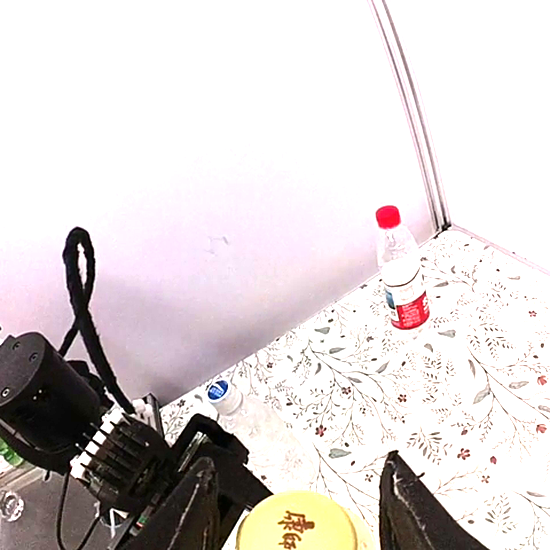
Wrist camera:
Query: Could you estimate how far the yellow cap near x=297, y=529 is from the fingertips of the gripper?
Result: Estimated at 18 mm.
